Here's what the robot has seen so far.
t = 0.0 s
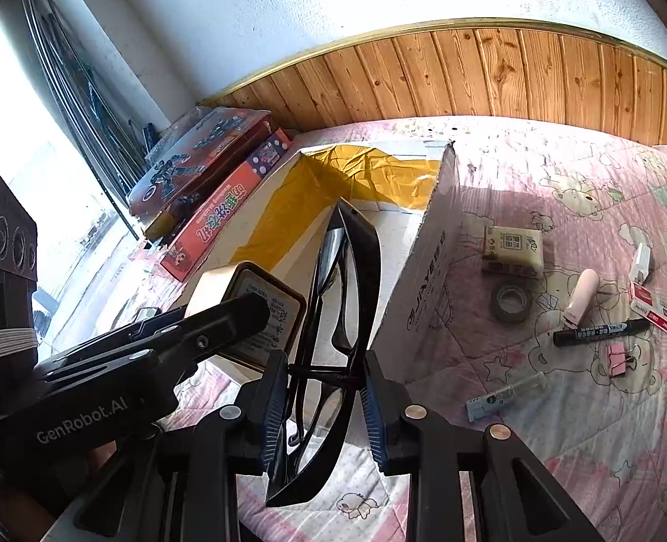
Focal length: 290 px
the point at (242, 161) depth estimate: 64 cm
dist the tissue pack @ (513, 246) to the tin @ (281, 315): 26 cm
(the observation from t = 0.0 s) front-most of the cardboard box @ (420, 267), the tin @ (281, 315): the tin
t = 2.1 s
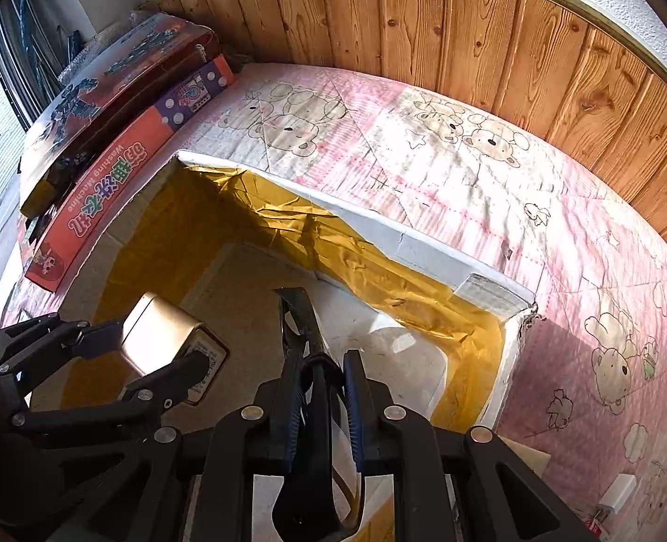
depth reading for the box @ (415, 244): 12 cm
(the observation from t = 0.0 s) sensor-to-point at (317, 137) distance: 70 cm
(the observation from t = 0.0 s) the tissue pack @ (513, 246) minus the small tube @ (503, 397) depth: 7 cm
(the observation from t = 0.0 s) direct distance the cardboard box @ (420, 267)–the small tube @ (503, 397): 14 cm
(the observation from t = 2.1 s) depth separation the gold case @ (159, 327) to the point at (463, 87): 19 cm
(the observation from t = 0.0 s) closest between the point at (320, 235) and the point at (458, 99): the point at (320, 235)
